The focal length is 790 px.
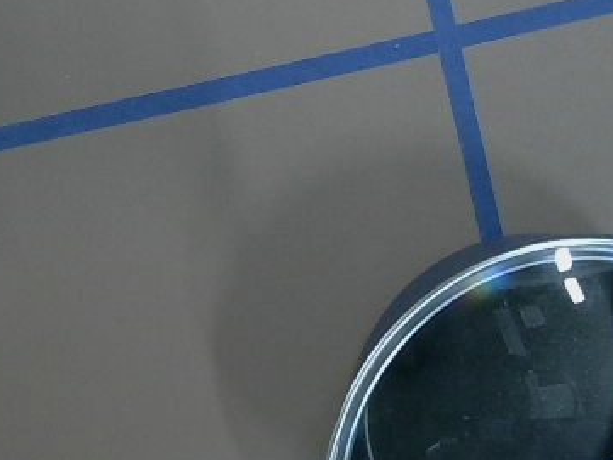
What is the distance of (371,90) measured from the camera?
1.109ft

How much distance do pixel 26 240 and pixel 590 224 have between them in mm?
244

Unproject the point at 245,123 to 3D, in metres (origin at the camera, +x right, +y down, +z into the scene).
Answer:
(-0.026, -0.046, 0.343)

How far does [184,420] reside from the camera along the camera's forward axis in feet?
1.160

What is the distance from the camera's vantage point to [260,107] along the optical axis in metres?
0.342

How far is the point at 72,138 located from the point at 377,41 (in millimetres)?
137

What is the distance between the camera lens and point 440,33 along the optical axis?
334mm

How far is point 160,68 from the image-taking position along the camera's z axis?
34.3cm

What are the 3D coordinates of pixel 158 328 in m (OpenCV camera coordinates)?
(-0.063, 0.042, 0.351)

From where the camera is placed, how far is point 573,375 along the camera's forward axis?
0.333 metres

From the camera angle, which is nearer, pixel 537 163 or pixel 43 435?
pixel 537 163

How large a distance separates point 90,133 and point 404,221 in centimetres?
14.0

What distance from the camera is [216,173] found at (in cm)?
34.5

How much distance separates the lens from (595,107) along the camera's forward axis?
33.2cm

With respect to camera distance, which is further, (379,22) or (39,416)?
(39,416)

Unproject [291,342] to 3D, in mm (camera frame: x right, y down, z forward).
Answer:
(-6, 49, 348)

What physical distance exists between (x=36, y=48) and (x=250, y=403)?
178 millimetres

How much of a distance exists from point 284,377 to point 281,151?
0.098 metres

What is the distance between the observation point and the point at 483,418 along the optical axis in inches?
13.29
